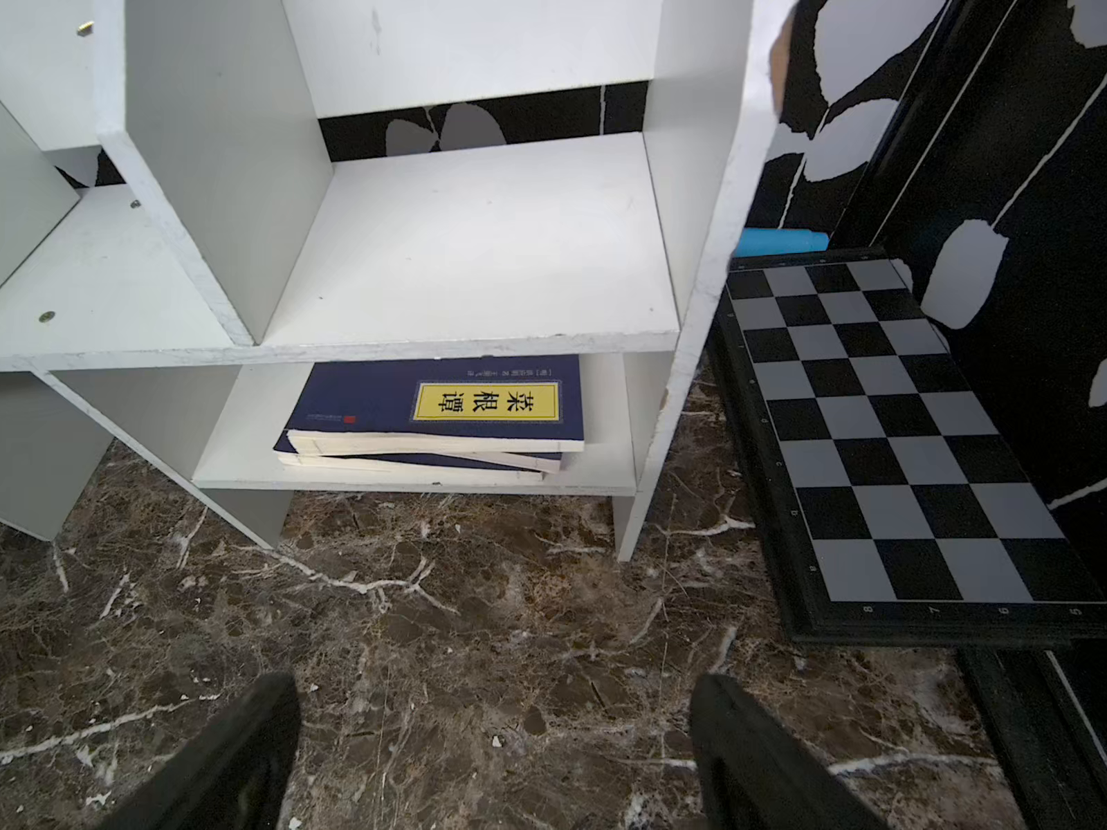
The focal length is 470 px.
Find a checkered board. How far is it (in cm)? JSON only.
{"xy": [915, 540], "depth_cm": 32.6}
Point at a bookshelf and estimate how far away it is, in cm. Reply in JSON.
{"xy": [260, 261], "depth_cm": 21.2}
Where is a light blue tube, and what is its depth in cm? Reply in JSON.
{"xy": [763, 240], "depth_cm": 55.0}
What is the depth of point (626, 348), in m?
0.197
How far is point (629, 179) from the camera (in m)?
0.244
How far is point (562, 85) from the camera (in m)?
0.242
